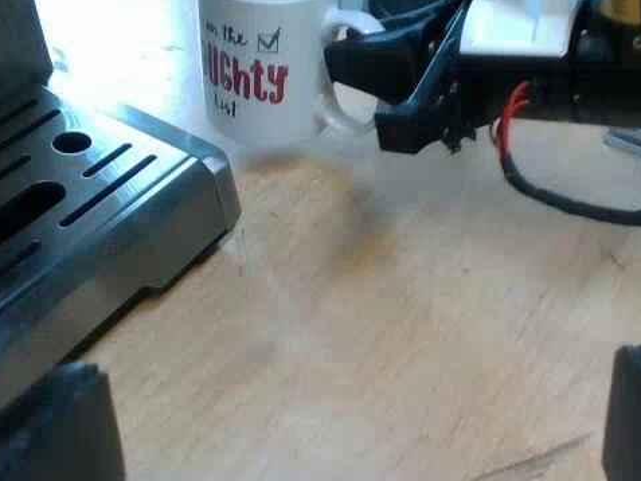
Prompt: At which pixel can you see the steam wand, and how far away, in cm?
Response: not in view

Prompt: Locate a white mug with one point.
Response: 266,39

